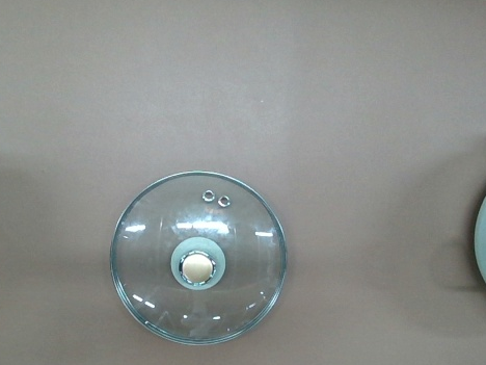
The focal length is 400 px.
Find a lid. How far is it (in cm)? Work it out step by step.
Location: (198, 245)
Opposite edges: (111, 257), (286, 257)
Span in the image = 286 - 111 = 175 px
Physical span ≈ 23.9 cm
Depth = focal length * physical span / span in the image = 400 * 23.9 / 175 = 54.6 cm
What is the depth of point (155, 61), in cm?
51.8
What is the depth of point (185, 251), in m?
0.512
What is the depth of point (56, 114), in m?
0.528
